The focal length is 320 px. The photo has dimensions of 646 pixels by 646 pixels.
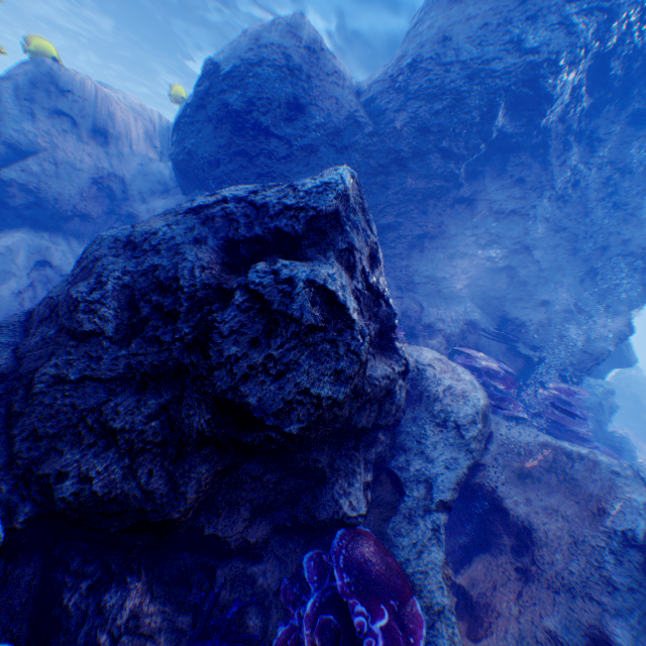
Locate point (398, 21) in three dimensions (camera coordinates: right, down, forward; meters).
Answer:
(2.72, -10.89, 11.67)

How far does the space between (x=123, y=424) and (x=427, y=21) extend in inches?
362

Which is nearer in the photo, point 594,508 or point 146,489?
point 146,489

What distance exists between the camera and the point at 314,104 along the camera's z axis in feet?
21.2

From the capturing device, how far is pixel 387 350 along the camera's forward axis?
328cm

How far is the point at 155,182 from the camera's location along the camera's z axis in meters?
8.88

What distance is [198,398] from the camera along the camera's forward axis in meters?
2.04

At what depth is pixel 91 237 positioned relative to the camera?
817 cm

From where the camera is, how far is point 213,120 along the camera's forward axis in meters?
6.59

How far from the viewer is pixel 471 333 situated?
781 centimetres

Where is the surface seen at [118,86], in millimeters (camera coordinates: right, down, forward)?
(-20329, -23542, 32125)

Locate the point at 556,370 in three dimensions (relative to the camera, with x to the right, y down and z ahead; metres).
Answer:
(5.69, 1.17, 7.86)

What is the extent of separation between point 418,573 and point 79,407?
3.22 m

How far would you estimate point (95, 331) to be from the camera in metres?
2.22

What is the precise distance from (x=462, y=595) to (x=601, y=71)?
9.97 metres

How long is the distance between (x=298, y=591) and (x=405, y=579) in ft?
3.38

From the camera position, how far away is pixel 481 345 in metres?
7.92

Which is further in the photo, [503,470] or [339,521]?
[503,470]

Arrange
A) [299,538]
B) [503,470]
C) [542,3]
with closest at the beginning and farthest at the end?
1. [299,538]
2. [503,470]
3. [542,3]

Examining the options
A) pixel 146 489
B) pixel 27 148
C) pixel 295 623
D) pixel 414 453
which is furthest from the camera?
pixel 27 148

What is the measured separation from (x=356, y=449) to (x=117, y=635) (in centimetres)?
217

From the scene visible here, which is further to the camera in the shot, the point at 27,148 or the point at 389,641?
the point at 27,148

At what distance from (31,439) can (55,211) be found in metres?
7.71
